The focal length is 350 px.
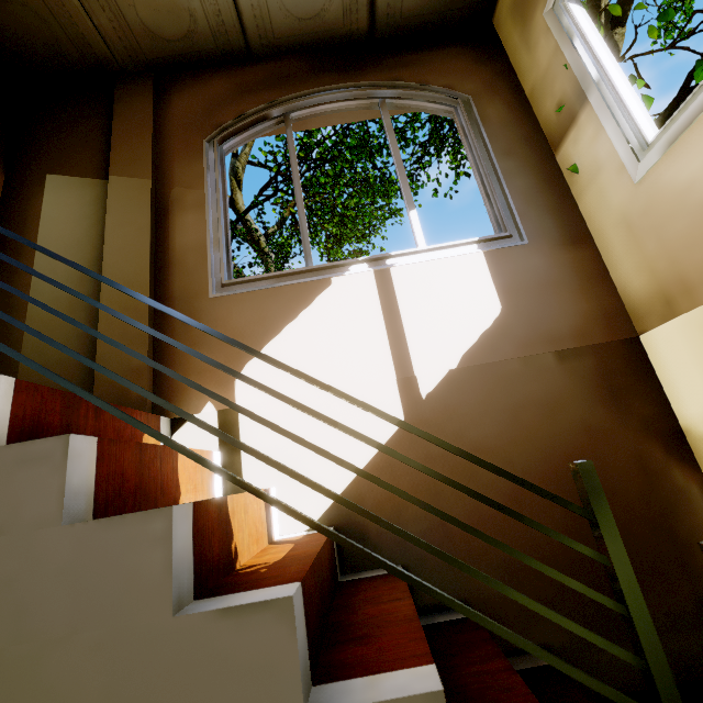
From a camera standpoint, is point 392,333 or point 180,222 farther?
point 180,222

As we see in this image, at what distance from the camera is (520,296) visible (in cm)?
208

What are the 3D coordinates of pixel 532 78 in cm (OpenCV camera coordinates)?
(128, -194, 249)

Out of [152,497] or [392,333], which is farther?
[392,333]

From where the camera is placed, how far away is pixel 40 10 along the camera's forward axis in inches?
93.1

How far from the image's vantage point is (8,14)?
2.36 m

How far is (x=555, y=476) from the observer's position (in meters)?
1.76

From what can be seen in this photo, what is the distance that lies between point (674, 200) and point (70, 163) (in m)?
3.74

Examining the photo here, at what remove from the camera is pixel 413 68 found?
273 centimetres

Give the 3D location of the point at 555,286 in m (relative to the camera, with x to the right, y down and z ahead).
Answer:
(1.21, -0.39, 2.09)

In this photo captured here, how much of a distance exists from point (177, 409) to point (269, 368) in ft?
3.38

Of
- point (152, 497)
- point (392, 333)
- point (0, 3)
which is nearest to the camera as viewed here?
point (152, 497)

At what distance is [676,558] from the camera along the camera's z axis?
1.62 meters

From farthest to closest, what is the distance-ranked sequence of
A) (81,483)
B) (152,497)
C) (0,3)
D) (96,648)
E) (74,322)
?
(0,3), (152,497), (74,322), (81,483), (96,648)

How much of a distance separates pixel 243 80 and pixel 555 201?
8.24ft

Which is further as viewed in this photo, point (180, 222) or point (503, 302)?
point (180, 222)

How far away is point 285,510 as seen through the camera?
882 millimetres

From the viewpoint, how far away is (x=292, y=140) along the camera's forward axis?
2604 mm

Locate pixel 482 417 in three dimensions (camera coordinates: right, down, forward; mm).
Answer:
(697, 353, 1865)

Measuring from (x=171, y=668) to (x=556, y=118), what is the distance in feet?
10.6

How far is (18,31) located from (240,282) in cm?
244

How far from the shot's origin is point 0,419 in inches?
40.1

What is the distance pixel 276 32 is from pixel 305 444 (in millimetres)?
3256
